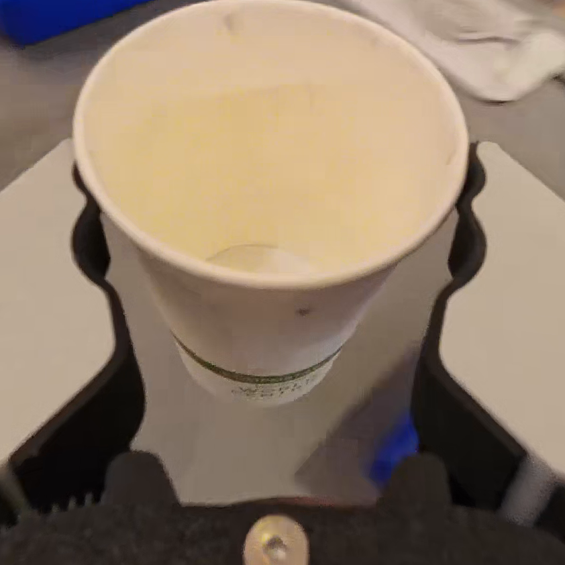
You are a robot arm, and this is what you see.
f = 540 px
Input: Let me know the depth of the spot at pixel (557, 272). Answer in metres.
Output: 0.087 metres
Input: If you measured straight from the spot at pixel (557, 272) to the spot at pixel (23, 350) with a ruler, what would you get in metres?
Output: 0.080 metres
Input: For my depth test, please say which of the spot at pixel (533, 221) and the spot at pixel (426, 161) is the farther object.
Output: The spot at pixel (426, 161)
Input: Note to self: check how much farther the spot at pixel (313, 443) is from the camera than the spot at pixel (23, 350). Answer in metres.
Output: 0.236 metres
